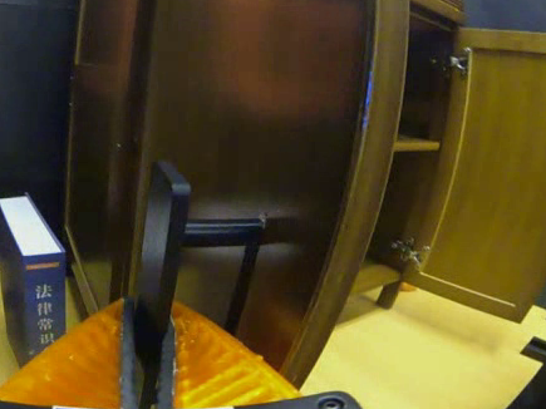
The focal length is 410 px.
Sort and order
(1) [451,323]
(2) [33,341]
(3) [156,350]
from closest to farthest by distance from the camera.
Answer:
1. (3) [156,350]
2. (2) [33,341]
3. (1) [451,323]

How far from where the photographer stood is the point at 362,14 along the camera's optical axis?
0.10 m

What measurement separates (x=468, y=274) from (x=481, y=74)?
1.224 ft

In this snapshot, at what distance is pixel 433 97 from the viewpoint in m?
0.65

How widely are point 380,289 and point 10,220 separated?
716mm

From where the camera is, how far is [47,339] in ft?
1.08

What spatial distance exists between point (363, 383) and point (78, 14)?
2.758 feet

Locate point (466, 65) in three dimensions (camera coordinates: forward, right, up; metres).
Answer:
(0.580, 0.338, 0.229)

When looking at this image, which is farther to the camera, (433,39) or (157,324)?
(433,39)

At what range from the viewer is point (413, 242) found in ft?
2.36

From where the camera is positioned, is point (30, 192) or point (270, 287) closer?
point (270, 287)

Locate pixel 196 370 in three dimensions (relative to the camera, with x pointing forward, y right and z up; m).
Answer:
(0.100, -0.017, -0.052)

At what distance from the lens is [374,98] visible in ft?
0.32

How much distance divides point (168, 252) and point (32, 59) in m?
0.68

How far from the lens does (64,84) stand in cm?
63.2

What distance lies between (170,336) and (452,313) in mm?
792

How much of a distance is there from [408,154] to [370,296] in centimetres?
31.9

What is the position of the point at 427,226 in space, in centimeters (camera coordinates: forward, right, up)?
(69.1, 28.1, -5.5)

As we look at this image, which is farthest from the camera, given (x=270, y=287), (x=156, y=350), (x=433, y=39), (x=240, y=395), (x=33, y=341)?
(x=433, y=39)

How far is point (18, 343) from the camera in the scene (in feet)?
1.21

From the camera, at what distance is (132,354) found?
10.2 cm

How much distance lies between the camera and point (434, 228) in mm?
679

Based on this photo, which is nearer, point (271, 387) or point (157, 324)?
point (271, 387)
